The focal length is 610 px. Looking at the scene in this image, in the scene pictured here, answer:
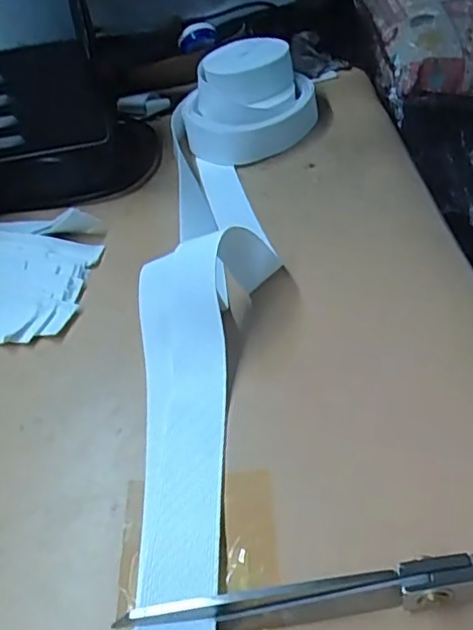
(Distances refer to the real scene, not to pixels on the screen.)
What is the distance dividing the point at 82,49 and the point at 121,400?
0.289 meters

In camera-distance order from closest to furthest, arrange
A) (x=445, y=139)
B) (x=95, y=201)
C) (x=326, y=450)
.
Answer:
(x=326, y=450)
(x=95, y=201)
(x=445, y=139)

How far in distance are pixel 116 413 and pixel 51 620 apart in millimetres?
112

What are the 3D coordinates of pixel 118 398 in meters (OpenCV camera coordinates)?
(-0.068, 0.049, 0.360)

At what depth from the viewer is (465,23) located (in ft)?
2.055

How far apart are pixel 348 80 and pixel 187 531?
1.769 feet

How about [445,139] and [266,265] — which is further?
[445,139]

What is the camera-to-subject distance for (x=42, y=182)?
52.2 cm

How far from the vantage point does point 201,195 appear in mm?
519

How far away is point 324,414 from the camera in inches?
13.41

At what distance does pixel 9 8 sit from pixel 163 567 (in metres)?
0.402

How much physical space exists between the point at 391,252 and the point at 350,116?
0.219 m

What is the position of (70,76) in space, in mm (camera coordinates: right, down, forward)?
(-128, -185, 484)

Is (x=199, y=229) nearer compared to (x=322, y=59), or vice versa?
(x=199, y=229)

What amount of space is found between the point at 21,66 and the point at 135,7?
0.751 ft

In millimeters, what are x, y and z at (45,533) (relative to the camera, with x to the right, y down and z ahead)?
(-92, 106, 302)

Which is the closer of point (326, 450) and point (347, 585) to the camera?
point (347, 585)

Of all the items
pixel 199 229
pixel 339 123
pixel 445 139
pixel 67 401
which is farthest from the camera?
pixel 445 139

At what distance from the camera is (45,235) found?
18.90 inches

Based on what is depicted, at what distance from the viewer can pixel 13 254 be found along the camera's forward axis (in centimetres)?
45.6

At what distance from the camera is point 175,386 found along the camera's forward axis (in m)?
0.352

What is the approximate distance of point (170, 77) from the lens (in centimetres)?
64.9

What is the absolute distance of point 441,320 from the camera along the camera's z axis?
379mm
